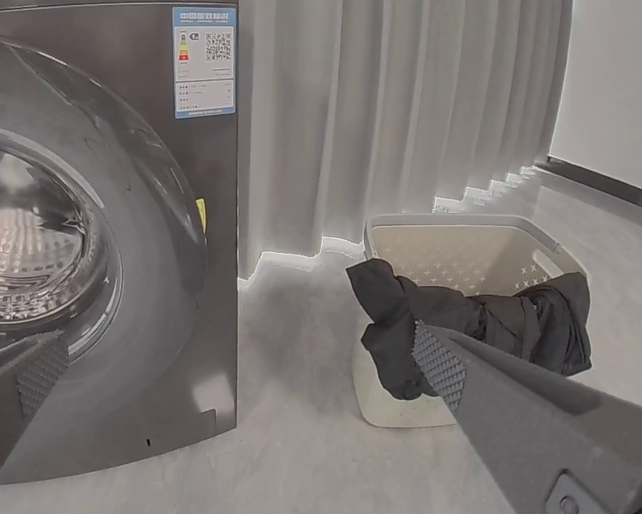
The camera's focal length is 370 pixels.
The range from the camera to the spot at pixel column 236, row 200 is 414 millimeters.
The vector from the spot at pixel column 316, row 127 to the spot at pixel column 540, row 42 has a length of 1434 millimeters.
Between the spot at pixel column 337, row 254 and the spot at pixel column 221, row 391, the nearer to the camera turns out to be the spot at pixel column 221, row 391.
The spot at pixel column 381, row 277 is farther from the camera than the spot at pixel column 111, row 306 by 199 millimeters.
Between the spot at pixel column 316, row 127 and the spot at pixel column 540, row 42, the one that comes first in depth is the spot at pixel column 316, row 127.
